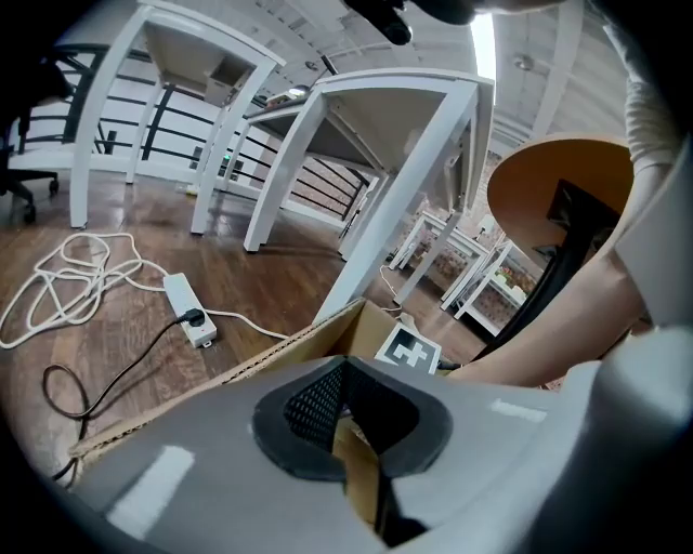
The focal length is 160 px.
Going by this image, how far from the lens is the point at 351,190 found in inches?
104.82

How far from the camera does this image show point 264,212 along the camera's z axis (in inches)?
22.26

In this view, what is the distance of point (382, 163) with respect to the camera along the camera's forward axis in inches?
32.51

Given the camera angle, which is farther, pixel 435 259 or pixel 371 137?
pixel 435 259

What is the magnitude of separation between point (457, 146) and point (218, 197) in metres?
1.49

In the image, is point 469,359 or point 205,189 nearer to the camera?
point 205,189

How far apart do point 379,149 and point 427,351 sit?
35.76 inches

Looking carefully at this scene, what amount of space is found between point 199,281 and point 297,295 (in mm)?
308

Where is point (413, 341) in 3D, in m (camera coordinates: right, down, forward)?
(0.084, 0.080, 0.188)

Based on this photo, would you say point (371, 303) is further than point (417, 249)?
No

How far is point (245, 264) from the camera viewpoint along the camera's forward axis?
1.799ft

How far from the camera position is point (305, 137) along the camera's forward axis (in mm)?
494

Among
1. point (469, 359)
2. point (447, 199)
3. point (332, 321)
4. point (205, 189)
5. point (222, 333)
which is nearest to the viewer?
point (332, 321)

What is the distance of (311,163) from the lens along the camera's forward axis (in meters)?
2.35

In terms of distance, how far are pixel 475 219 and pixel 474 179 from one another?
1.91 metres

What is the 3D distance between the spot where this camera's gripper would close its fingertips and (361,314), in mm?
220

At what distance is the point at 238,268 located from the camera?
50.8cm

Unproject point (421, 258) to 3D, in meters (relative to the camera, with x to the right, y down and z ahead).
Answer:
(1.114, -0.281, 2.255)

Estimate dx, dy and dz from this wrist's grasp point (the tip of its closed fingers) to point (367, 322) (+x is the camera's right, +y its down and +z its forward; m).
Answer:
(0.037, 0.040, 0.215)

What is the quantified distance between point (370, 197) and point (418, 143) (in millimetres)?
930

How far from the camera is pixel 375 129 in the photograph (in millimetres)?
545

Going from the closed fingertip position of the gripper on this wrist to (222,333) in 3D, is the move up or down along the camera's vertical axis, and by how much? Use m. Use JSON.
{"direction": "down", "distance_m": 0.070}

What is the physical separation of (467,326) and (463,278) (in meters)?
0.56

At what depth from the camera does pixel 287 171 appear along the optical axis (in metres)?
0.52

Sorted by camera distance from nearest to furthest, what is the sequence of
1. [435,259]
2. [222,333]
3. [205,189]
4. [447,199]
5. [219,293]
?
1. [222,333]
2. [219,293]
3. [205,189]
4. [447,199]
5. [435,259]

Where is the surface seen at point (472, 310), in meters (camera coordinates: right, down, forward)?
(1.457, 0.377, 1.584)

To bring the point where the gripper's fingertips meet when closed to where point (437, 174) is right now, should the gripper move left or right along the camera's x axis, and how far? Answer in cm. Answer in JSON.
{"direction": "right", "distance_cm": 17.0}
